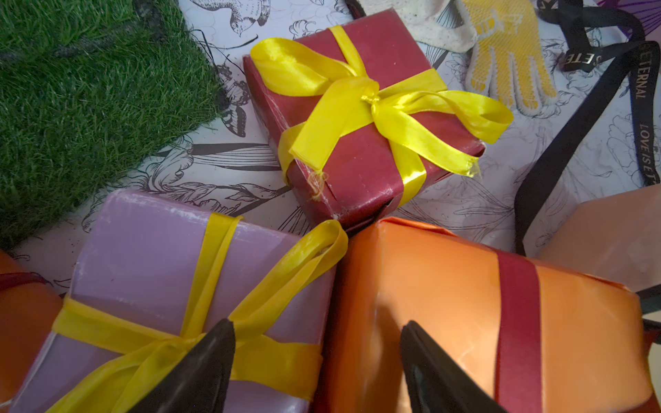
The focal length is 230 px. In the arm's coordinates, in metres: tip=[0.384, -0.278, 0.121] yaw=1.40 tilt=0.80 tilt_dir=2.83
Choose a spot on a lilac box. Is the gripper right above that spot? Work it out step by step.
Lilac box: at (143, 257)
Spot straight below the gripper: (312, 322)
Offset right in the image ≈ -0.087 m
Offset up in the image ≈ 0.031 m
Image right, in the arm's axes = (cos(yaw), sin(yaw)) = (cos(1.40), sin(1.40)) = (0.170, 0.985)
Image up, in the arm's axes = (-sin(yaw), cos(yaw)) = (-0.985, 0.170)
Move = offset right · image right + offset up · image up = -0.087 · (0.170, 0.985) + 0.031 · (-0.985, 0.170) = (-0.045, -0.080) m
Target = tip + move = (0.384, -0.278) + (-0.045, -0.080) = (0.339, -0.358) m
Distance to move = √((-0.045)² + (-0.080)²) = 0.092 m
Lined up (within 0.02 m)? 0.092 ≥ 0.02, so no
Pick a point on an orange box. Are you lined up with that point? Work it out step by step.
Orange box: at (429, 285)
Spot straight below the gripper: (312, 322)
Offset right in the image ≈ 0.049 m
Offset up in the image ≈ 0.018 m
Image right, in the arm's axes = (cos(yaw), sin(yaw)) = (cos(1.40), sin(1.40)) = (0.170, 0.985)
Image up, in the arm's axes = (-sin(yaw), cos(yaw)) = (-0.985, 0.170)
Move = offset right · image right + offset up · image up = 0.049 · (0.170, 0.985) + 0.018 · (-0.985, 0.170) = (-0.009, 0.051) m
Target = tip + move = (0.384, -0.278) + (-0.009, 0.051) = (0.375, -0.227) m
Distance to move = √((-0.009)² + 0.051²) = 0.052 m
Lined up (within 0.02 m)? 0.052 ≥ 0.02, so no
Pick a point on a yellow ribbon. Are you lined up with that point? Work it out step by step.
Yellow ribbon: at (279, 268)
Spot straight below the gripper: (312, 322)
Offset right in the image ≈ -0.019 m
Offset up in the image ≈ 0.026 m
Image right, in the arm's axes = (cos(yaw), sin(yaw)) = (cos(1.40), sin(1.40)) = (0.170, 0.985)
Image up, in the arm's axes = (-sin(yaw), cos(yaw)) = (-0.985, 0.170)
Move = offset right · image right + offset up · image up = -0.019 · (0.170, 0.985) + 0.026 · (-0.985, 0.170) = (-0.029, -0.014) m
Target = tip + move = (0.384, -0.278) + (-0.029, -0.014) = (0.355, -0.292) m
Distance to move = √((-0.029)² + (-0.014)²) = 0.032 m
Lined up (within 0.02 m)? 0.032 ≥ 0.02, so no
